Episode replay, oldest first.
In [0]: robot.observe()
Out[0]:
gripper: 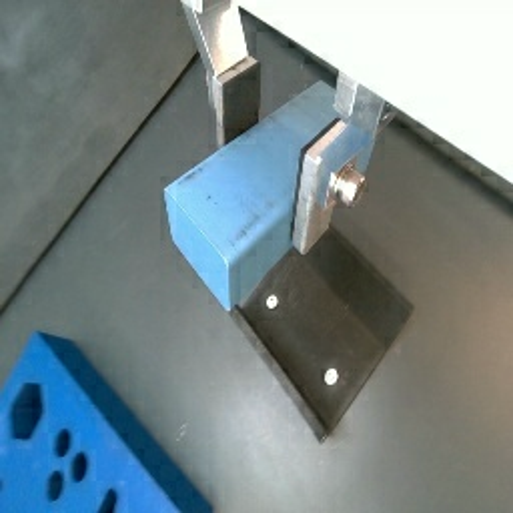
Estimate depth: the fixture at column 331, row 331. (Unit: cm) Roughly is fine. About 29 centimetres.
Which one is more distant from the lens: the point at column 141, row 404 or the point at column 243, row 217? That would be the point at column 141, row 404.
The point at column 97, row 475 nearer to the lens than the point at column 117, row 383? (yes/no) Yes.
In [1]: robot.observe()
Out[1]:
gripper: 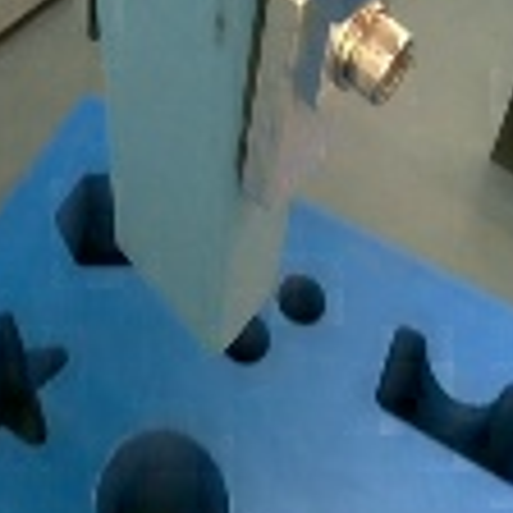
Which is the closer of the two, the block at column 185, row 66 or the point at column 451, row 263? Looks like the block at column 185, row 66.
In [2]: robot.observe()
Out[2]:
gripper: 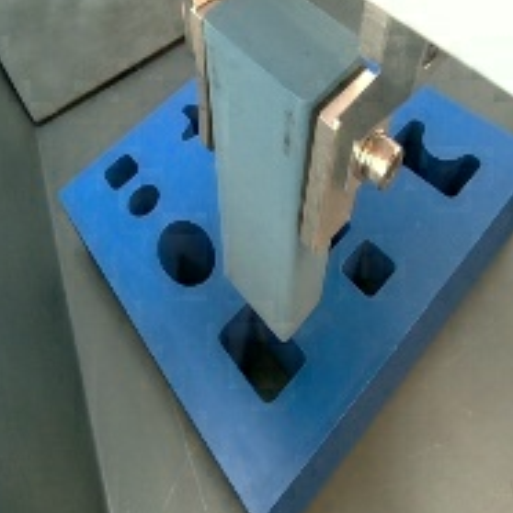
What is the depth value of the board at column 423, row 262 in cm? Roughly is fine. The depth is 24 centimetres.
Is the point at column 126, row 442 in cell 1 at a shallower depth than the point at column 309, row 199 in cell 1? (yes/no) Yes.
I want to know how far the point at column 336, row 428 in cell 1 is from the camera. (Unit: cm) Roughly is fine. Approximately 25 centimetres.
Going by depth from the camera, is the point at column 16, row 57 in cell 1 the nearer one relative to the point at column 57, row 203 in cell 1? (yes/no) No.
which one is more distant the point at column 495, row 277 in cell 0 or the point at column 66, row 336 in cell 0 The point at column 66, row 336 in cell 0 lies farther out.
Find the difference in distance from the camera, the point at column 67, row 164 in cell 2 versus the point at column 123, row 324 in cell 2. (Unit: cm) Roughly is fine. 10 centimetres farther.
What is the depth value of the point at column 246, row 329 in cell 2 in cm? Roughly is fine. 25 centimetres or so.
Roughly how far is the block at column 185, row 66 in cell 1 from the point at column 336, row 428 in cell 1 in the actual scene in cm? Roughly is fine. Around 14 centimetres, point to point.
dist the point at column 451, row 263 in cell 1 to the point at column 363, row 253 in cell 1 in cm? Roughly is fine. I get 9 centimetres.
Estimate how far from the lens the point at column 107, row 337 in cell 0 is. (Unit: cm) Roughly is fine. It's about 36 centimetres away.
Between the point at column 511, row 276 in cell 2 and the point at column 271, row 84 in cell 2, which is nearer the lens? Going with the point at column 271, row 84 in cell 2.
